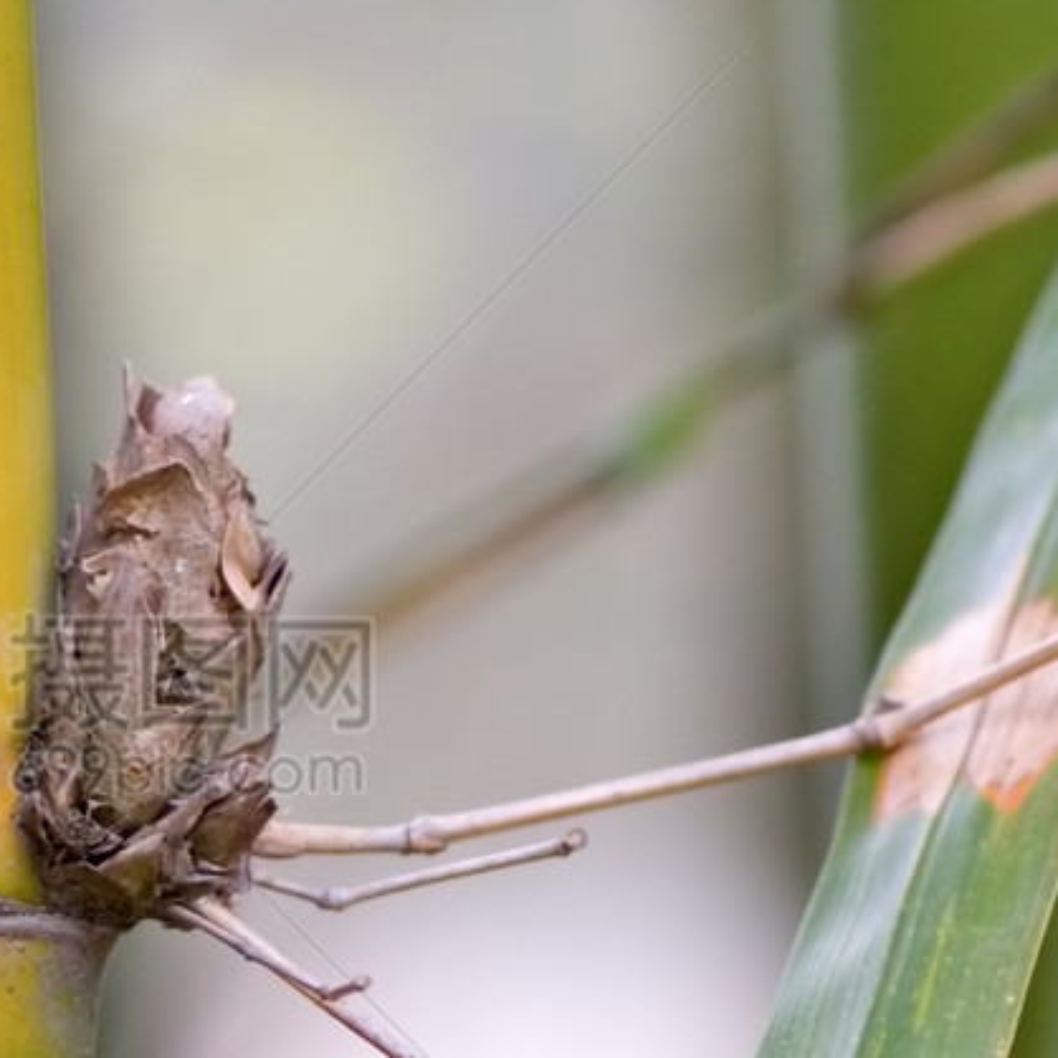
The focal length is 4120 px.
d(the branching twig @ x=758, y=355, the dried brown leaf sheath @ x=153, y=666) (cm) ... 14.5
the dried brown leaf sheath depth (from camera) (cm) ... 27.4
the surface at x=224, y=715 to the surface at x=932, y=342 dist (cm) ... 15.7
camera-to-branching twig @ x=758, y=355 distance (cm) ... 40.1
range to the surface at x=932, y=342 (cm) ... 41.1
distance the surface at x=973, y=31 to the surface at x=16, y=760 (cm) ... 16.4
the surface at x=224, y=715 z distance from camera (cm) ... 27.7
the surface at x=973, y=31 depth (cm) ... 39.5
